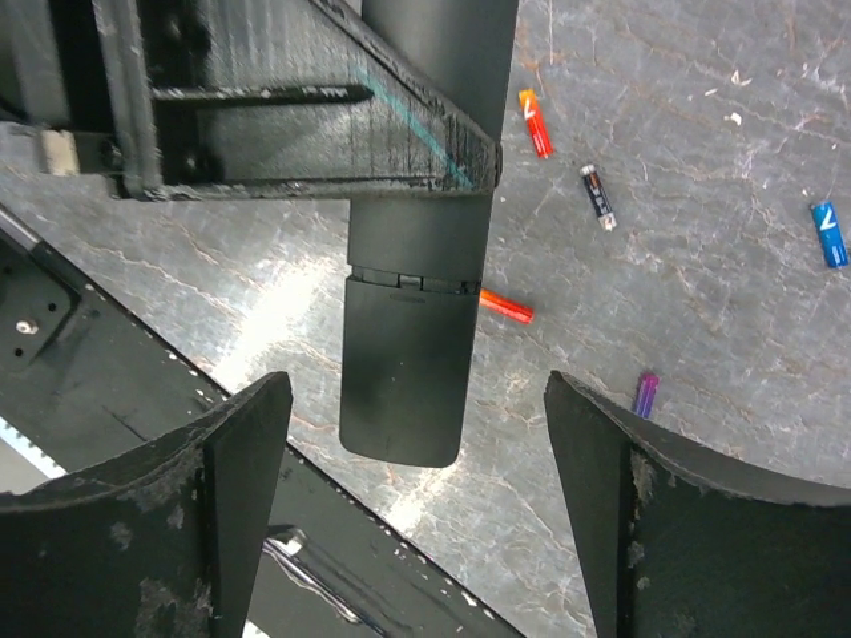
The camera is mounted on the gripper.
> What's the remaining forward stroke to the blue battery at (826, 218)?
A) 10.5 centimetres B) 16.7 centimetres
B) 16.7 centimetres
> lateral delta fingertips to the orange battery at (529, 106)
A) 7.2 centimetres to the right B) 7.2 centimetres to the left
A) 7.2 centimetres to the right
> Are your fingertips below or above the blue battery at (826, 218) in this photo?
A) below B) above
A) below
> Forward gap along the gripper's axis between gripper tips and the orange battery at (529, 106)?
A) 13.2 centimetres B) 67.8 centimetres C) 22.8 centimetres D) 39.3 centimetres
C) 22.8 centimetres
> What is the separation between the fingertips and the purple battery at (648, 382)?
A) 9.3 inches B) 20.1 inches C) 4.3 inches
A) 9.3 inches
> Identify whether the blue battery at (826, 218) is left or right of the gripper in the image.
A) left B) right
B) right
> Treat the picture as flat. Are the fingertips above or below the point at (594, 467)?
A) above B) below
A) above
